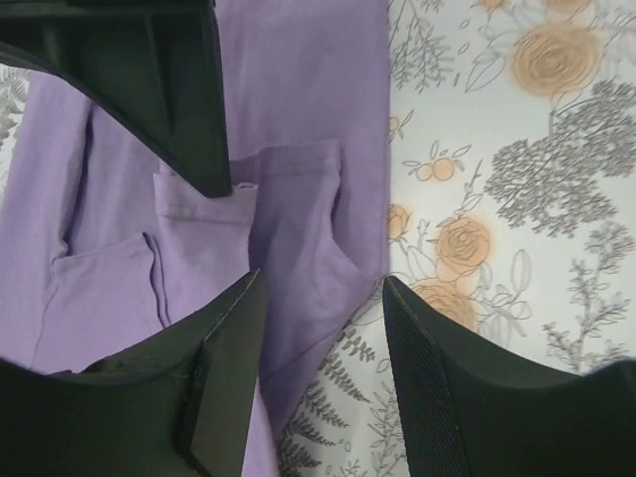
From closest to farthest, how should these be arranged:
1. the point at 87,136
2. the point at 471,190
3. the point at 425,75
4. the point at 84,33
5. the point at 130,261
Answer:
the point at 84,33 → the point at 471,190 → the point at 425,75 → the point at 130,261 → the point at 87,136

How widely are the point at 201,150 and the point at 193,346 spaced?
0.439 ft

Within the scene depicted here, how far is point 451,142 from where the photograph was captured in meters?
0.238

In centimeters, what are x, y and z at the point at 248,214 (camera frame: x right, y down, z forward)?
(-3.4, -1.2, 22.0)

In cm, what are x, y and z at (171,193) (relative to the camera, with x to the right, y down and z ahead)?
(-7.1, -2.2, 21.6)

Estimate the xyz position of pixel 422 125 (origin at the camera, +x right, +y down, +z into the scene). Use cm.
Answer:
(5.9, -6.4, 24.7)

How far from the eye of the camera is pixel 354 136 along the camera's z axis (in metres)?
0.263

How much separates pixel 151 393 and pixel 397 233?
0.198 metres

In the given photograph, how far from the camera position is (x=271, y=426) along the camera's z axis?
251mm

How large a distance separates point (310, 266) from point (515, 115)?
0.138 metres

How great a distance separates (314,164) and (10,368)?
0.242 metres

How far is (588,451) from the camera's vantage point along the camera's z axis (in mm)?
38

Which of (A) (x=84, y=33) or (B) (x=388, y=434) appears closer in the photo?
(A) (x=84, y=33)

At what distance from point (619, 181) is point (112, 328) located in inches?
12.59

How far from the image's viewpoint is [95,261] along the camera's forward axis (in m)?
0.333

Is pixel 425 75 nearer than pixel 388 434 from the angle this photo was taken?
No

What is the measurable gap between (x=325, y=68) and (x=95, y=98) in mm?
146

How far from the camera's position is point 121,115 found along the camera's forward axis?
190 mm

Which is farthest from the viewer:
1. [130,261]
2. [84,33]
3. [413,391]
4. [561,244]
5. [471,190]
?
[130,261]

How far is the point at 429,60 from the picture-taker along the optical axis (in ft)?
0.828

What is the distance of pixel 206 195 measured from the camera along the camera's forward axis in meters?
0.209

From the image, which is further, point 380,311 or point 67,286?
point 67,286

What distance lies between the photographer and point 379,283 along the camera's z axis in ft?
0.768
